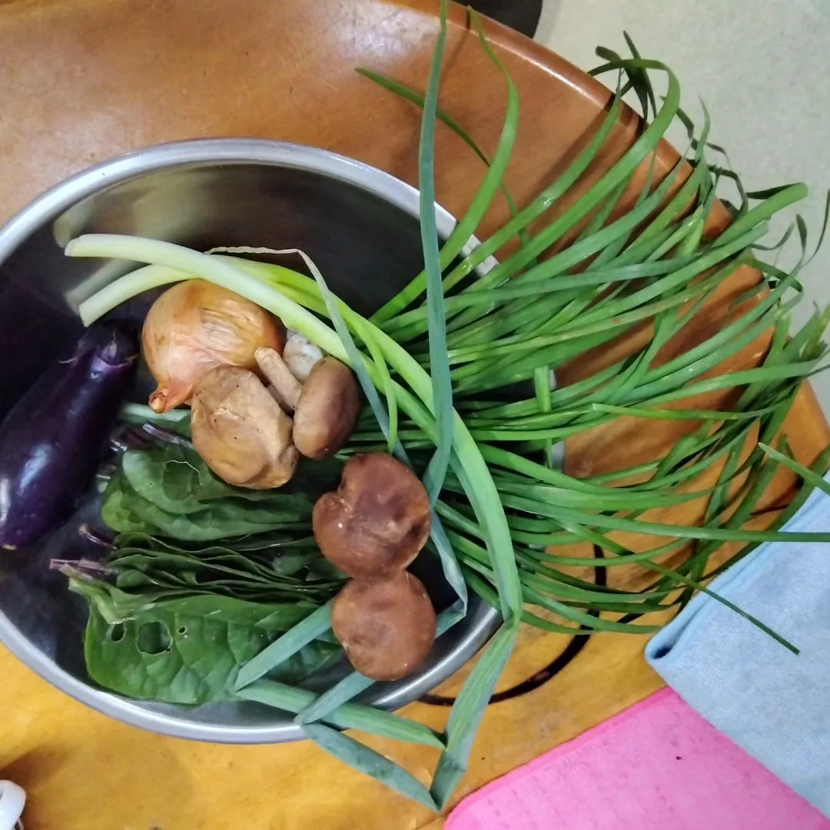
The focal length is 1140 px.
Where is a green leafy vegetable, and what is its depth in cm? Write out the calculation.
Location: (188, 645)
Endpoints: (84, 645), (338, 647)
Apparent span = √((338 - 84)² + (647 - 645)²) = 254 px
Actual span ≈ 13.8 cm
Distance from the camera = focal length × actual span / apparent span = 1140 × 13.8 / 254 = 61.9 cm
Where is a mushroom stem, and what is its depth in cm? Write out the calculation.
Location: (279, 376)
Endpoints: (261, 348), (297, 407)
Apparent span = √((297 - 261)² + (407 - 348)²) = 69 px
Actual span ≈ 3.9 cm
Distance from the camera = focal length × actual span / apparent span = 1140 × 3.9 / 69 = 64.4 cm
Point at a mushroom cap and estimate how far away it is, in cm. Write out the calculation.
Location: (372, 517)
Endpoints: (345, 573), (400, 463)
Apparent span = √((400 - 345)² + (573 - 463)²) = 123 px
Actual span ≈ 6.4 cm
Distance from the camera = focal length × actual span / apparent span = 1140 × 6.4 / 123 = 59.3 cm
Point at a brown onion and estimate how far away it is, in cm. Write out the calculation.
Location: (201, 338)
Endpoints: (147, 364), (261, 308)
Apparent span = √((261 - 147)² + (364 - 308)²) = 127 px
Actual span ≈ 7.1 cm
Distance from the camera = focal length × actual span / apparent span = 1140 × 7.1 / 127 = 63.7 cm
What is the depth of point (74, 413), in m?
0.639
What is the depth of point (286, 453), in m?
0.614
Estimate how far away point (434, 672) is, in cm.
63.0
